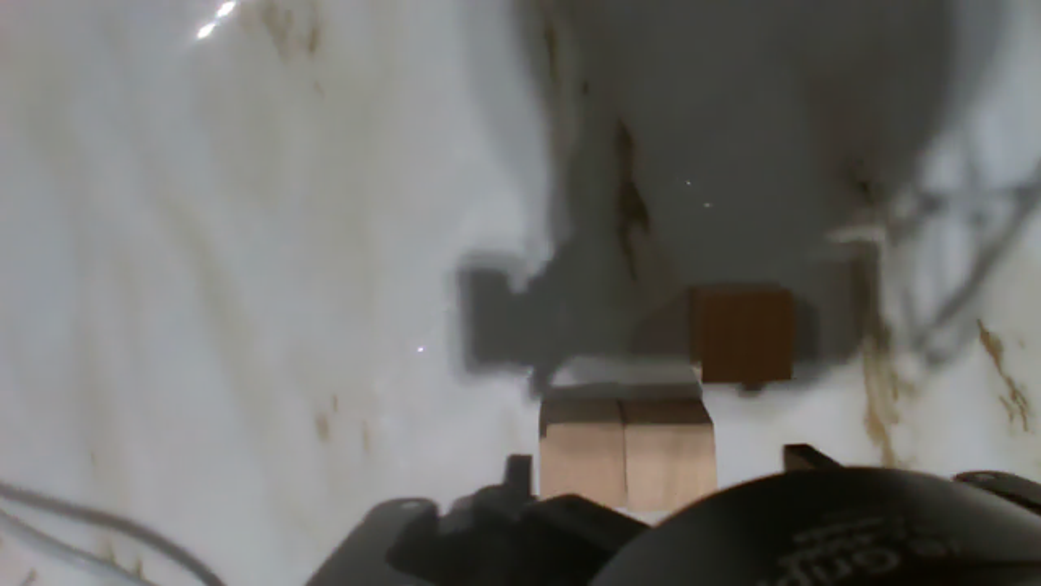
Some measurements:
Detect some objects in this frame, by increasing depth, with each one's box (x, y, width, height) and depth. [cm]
- brown wooden block: [690, 286, 105, 98], 24.2 cm
- brown wooden block: [621, 400, 96, 111], 24.9 cm
- brown wooden block: [538, 400, 87, 108], 25.1 cm

